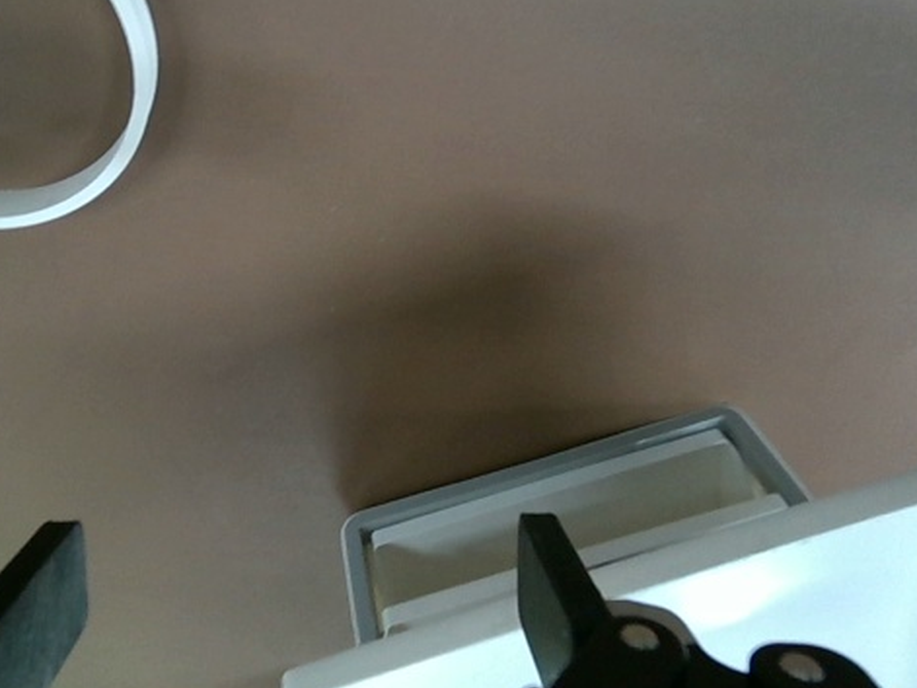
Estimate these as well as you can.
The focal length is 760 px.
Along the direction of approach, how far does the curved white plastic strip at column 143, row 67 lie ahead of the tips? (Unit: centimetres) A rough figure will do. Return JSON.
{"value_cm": 17}

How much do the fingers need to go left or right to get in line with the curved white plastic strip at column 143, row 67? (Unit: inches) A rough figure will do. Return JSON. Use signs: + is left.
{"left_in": 3}

